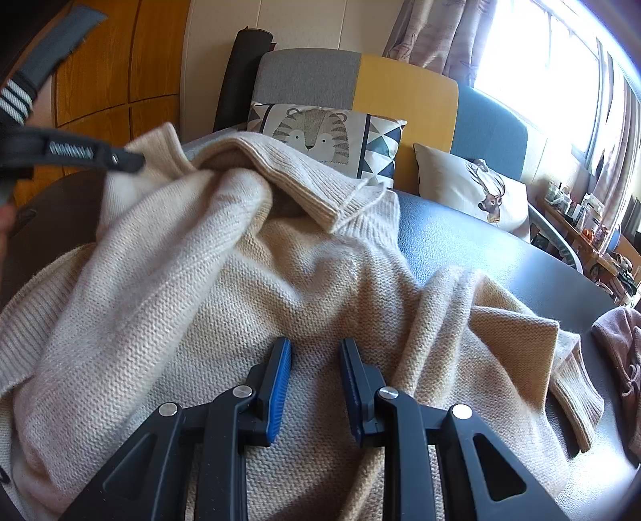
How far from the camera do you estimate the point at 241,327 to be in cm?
11.5

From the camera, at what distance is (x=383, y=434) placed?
6.5 centimetres

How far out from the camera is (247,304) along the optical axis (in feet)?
0.40

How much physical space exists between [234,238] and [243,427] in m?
0.10

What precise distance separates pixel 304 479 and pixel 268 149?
201mm

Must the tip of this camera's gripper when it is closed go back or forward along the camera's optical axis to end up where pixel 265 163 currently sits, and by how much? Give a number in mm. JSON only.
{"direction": "forward", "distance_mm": 30}

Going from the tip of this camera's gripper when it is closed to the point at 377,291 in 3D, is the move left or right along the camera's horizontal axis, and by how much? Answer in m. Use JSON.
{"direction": "right", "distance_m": 0.033}

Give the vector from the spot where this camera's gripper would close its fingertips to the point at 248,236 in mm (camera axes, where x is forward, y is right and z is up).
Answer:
(18, -42, 62)

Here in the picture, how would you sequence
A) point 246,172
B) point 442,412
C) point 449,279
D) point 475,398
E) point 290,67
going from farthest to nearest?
point 290,67, point 246,172, point 449,279, point 475,398, point 442,412

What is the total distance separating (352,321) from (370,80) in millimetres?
889

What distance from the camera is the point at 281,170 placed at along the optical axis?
6.28 inches

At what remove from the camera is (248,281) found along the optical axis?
0.13 meters

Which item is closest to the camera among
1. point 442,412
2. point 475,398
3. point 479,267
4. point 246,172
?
point 442,412

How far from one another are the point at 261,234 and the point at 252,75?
971 mm

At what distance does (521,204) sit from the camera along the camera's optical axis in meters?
0.64

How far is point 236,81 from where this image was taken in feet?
2.36

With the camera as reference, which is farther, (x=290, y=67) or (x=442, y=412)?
(x=290, y=67)

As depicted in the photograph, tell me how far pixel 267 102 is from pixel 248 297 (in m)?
0.89

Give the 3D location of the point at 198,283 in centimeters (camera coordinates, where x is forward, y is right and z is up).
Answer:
(10.8, -5.5, -0.2)

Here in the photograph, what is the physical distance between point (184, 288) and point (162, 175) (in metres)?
0.13

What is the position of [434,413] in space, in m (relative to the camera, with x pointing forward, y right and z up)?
(0.070, 0.042, -0.048)

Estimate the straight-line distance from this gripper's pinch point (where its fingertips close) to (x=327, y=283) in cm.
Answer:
3.4

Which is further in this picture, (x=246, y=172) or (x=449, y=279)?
(x=246, y=172)

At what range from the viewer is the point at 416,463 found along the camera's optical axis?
0.05 metres

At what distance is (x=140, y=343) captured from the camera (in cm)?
8.0

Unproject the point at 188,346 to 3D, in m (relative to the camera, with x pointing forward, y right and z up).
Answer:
(0.105, -0.061, -0.033)

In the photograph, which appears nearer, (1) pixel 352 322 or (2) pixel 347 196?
(1) pixel 352 322
